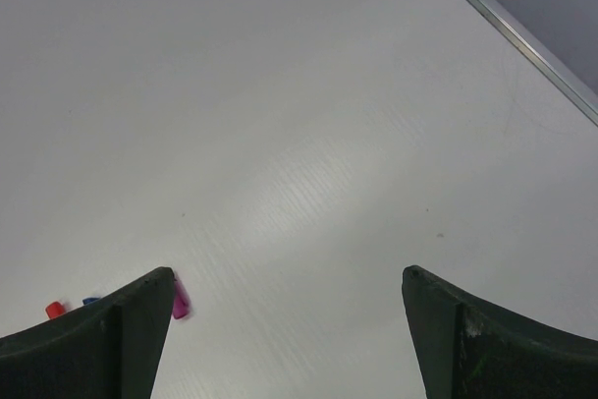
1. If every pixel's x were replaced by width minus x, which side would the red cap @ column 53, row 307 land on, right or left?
Right
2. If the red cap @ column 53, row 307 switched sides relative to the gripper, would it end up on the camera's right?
Yes
